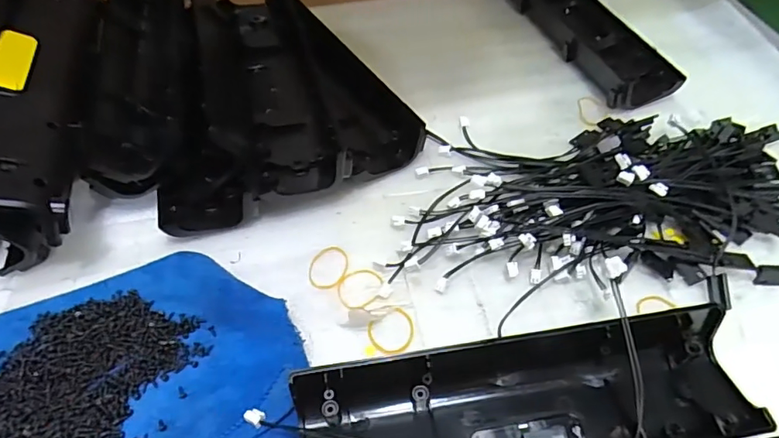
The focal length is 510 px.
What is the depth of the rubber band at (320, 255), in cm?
34.7
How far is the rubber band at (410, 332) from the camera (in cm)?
32.4
